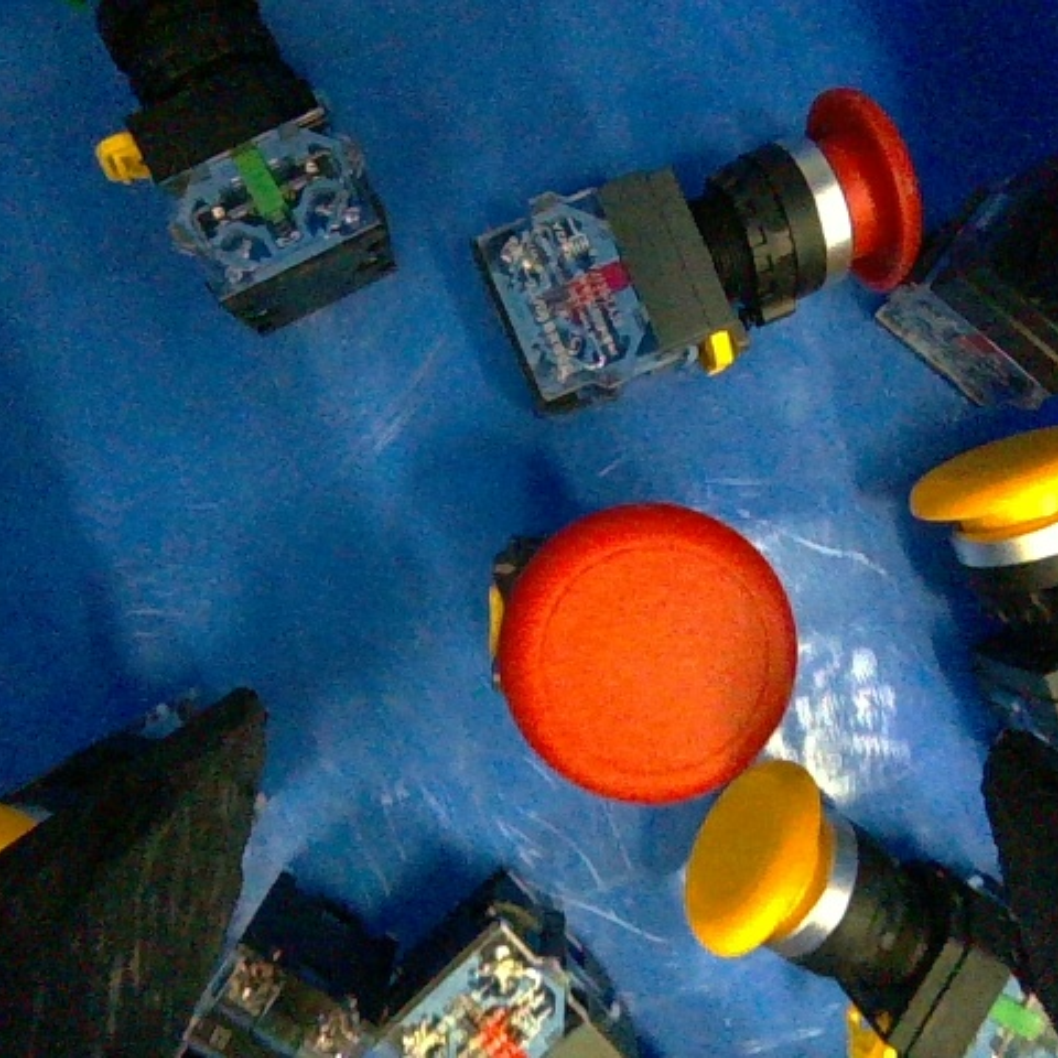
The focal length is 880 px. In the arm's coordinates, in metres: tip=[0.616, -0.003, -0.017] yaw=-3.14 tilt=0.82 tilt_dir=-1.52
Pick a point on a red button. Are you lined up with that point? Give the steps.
Red button: pixel (644, 649)
Going straight down, the gripper lands at: (618, 729)
Offset right in the picture ≈ 0.002 m
Offset up in the picture ≈ 0.009 m
Picture right, in the arm's axes = (cos(yaw), sin(yaw)) = (cos(-3.14), sin(-3.14)) = (-1.000, -0.002)
Picture up, in the arm's axes = (-sin(yaw), cos(yaw)) = (0.002, -1.000)
Move = offset right × picture right + offset up × picture up = 0.002 × (-1.000, -0.002) + 0.009 × (0.002, -1.000) = (-0.002, -0.009) m
Goal = tip + move = (0.616, -0.003) + (-0.002, -0.009) = (0.614, -0.012) m
Length of the move = √((-0.002)² + (-0.009)²) = 0.009 m
Lined up (within 0.02 m)? 0.009 < 0.02, so yes
